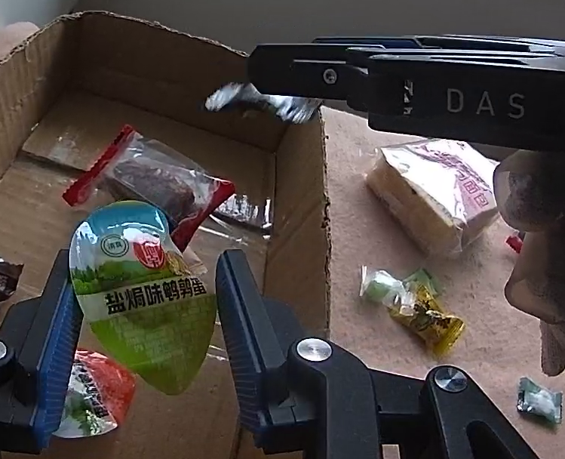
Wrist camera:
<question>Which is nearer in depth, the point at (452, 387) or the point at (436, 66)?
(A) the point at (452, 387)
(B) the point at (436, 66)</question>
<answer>(A)</answer>
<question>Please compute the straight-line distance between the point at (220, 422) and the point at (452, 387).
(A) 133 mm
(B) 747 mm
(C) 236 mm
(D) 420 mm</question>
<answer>(A)</answer>
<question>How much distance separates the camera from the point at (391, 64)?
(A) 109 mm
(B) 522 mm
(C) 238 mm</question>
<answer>(A)</answer>
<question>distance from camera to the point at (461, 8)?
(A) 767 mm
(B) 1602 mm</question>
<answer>(A)</answer>
